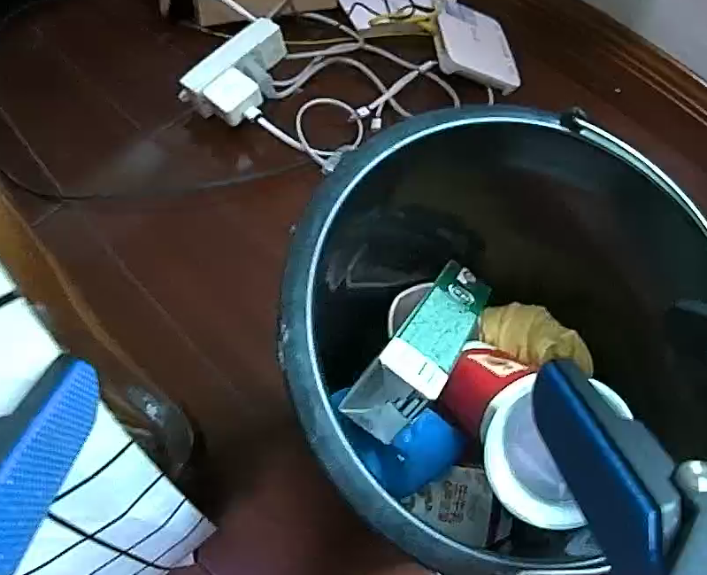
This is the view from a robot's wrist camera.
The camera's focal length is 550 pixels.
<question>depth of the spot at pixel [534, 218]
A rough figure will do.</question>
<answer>13 inches</answer>
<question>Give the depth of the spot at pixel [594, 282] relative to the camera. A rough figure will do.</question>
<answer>14 inches</answer>
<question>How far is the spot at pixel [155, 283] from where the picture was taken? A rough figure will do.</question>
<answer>19 inches</answer>
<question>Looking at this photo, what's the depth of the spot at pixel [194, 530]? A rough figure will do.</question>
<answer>10 inches</answer>
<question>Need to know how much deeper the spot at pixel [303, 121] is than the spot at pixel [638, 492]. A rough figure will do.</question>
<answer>20 inches</answer>
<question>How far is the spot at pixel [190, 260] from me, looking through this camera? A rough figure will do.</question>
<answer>20 inches</answer>
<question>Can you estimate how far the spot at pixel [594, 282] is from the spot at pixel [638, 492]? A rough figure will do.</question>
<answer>12 inches</answer>
